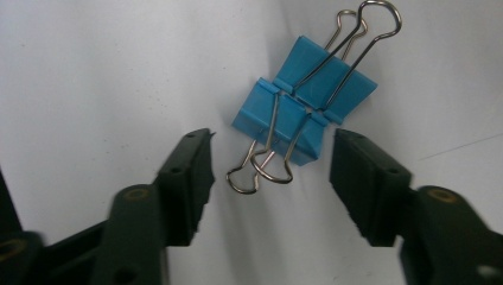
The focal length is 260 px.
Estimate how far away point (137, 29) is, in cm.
12.9
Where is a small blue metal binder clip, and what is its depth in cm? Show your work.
Location: (318, 88)
Endpoints: (280, 70), (342, 121)
Size in the image = sqrt((342 - 280)**2 + (121 - 70)**2) = 80 px
Actual size ~ 4.0 cm
Depth = focal length * actual size / size in the image = 260 * 4.0 / 80 = 13.0 cm
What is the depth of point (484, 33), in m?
0.145
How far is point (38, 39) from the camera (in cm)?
12.5
